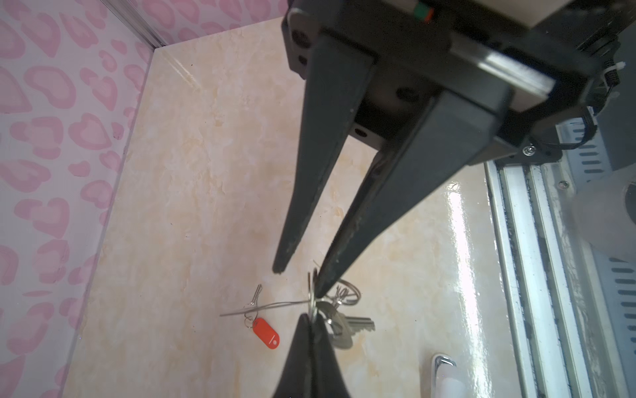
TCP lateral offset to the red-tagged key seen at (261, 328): 6.9cm to the left
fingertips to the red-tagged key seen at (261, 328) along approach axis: 15.9cm
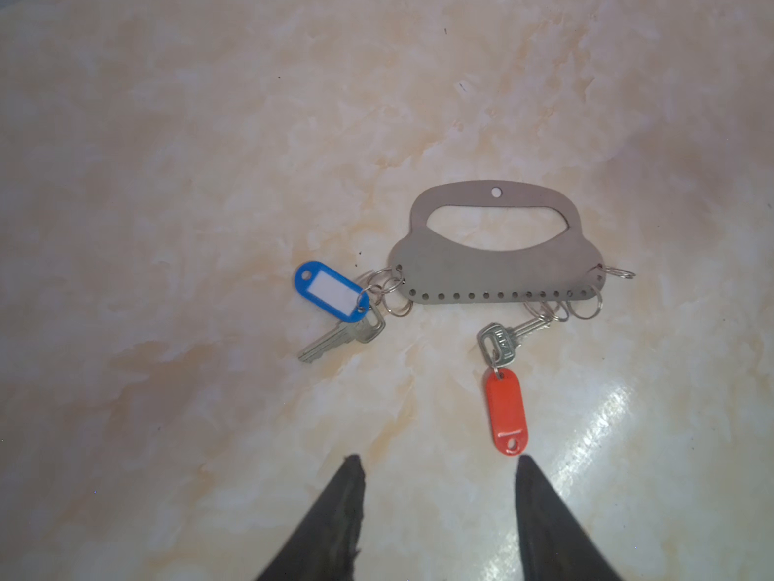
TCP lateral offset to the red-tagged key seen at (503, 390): 4.4cm to the right
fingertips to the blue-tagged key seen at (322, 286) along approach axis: 12.2cm
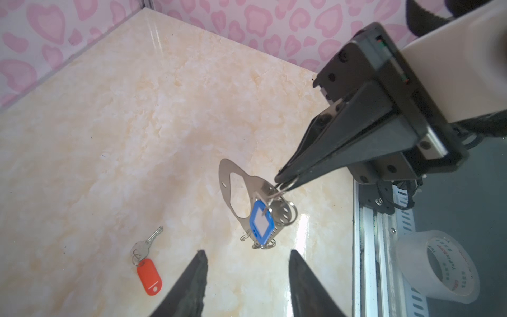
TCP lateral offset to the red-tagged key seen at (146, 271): 14.4cm to the left
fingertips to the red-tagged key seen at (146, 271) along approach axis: 10.4cm
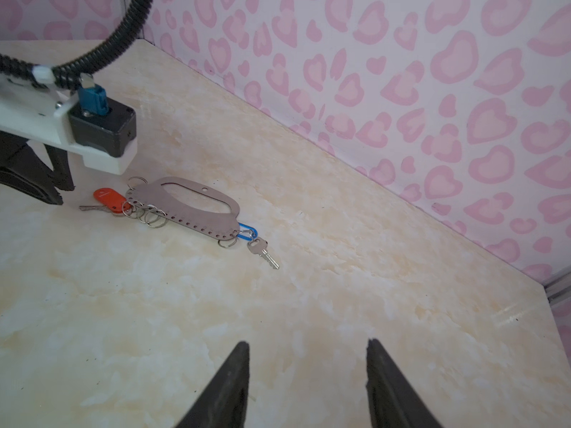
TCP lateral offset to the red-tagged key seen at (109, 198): 24.6cm to the left
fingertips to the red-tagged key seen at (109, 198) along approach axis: 22.3cm
